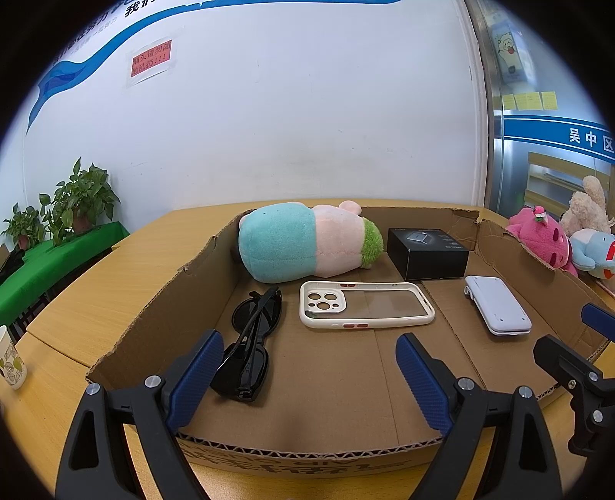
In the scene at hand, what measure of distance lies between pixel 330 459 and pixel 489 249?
0.435 meters

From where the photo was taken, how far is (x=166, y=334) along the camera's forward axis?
0.156m

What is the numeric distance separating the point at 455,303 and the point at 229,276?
0.952ft

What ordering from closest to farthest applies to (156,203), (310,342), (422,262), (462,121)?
(310,342)
(422,262)
(462,121)
(156,203)

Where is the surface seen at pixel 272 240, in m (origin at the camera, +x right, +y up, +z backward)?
(-0.043, 0.029, -0.270)

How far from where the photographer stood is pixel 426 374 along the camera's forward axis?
0.074 metres

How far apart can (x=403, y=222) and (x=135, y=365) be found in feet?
1.352

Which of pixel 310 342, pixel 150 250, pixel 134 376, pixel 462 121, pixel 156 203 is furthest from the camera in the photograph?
pixel 156 203

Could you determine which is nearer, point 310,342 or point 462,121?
point 310,342

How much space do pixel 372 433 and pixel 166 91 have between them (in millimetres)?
1173

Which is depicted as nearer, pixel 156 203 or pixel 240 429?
pixel 240 429

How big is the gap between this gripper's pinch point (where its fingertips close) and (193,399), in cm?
7.5

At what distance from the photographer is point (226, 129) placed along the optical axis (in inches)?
29.53

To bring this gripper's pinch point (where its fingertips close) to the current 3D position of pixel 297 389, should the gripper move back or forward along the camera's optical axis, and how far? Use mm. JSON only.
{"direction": "forward", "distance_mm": 43}

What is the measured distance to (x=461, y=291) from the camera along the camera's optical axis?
27.8cm

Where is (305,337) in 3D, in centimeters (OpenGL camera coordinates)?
(-0.4, -7.1, -22.6)

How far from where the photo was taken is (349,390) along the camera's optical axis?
0.557 feet

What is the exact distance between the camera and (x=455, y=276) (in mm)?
302

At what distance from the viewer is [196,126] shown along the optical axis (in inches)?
28.96

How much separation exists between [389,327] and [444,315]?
7.4cm

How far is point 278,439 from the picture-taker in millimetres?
133

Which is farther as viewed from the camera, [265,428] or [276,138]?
[276,138]

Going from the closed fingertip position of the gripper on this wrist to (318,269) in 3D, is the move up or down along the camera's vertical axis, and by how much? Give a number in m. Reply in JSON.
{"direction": "up", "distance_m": 0.030}

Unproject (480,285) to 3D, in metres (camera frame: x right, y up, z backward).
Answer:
(0.215, -0.026, -0.241)

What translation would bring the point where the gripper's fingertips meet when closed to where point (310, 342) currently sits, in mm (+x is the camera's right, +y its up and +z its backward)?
(1, -40, -90)

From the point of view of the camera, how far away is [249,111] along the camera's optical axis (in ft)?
2.368

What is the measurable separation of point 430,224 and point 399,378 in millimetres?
306
